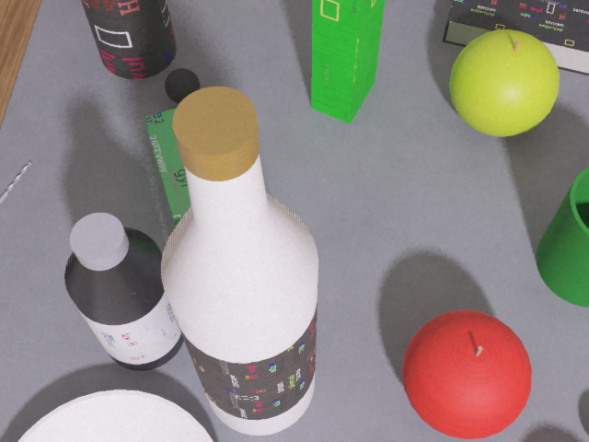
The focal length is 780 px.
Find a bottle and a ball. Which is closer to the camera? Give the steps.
Bottle: at (121, 292), depth ≈ 44.6 cm
Ball: at (180, 84), depth ≈ 62.9 cm
Comparison: 44.6 < 62.9
Answer: bottle
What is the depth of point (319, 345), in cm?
54.8
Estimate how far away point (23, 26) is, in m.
1.96
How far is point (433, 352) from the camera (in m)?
0.47
